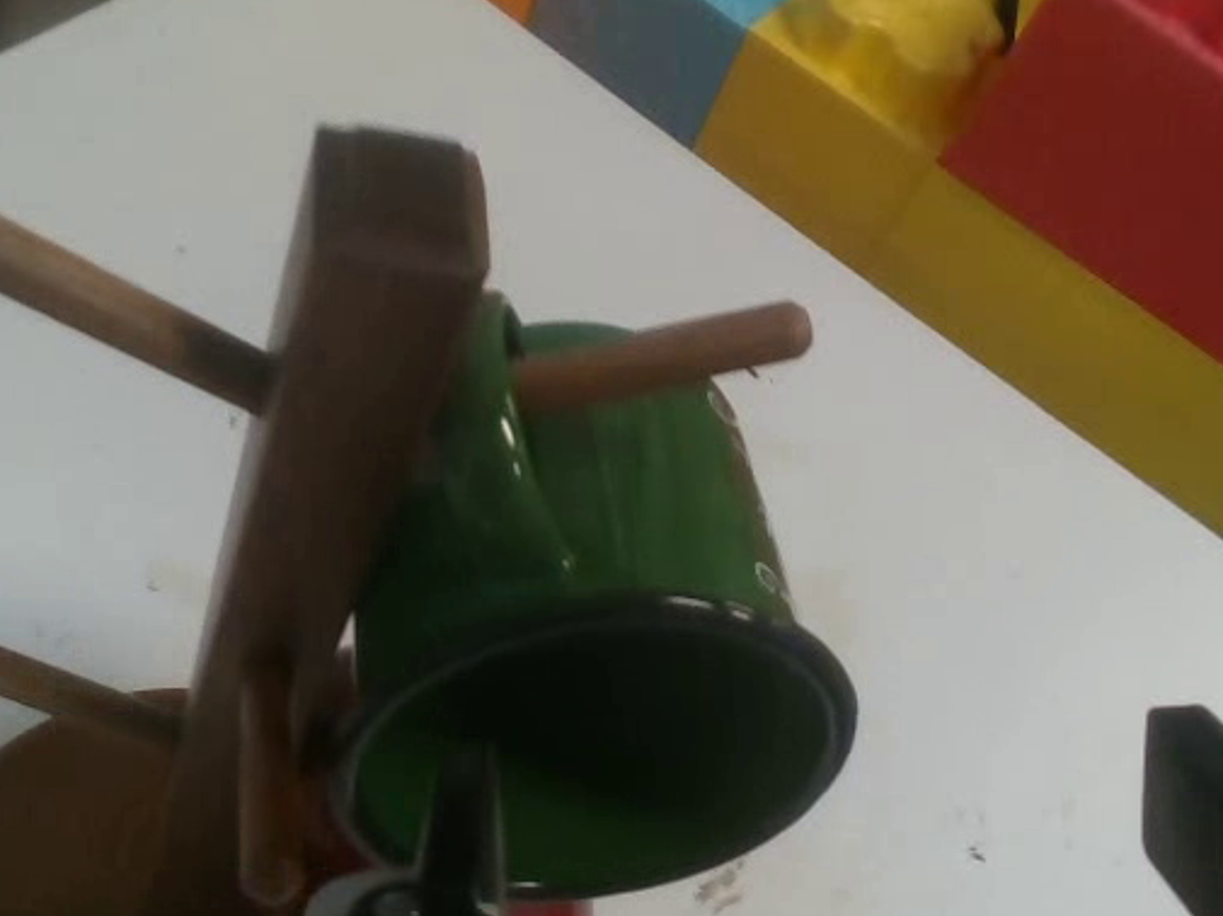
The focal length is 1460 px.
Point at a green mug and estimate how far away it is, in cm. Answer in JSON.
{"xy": [577, 607], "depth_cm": 22.2}
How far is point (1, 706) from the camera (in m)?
0.459
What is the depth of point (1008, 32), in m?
1.006
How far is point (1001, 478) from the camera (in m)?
0.661
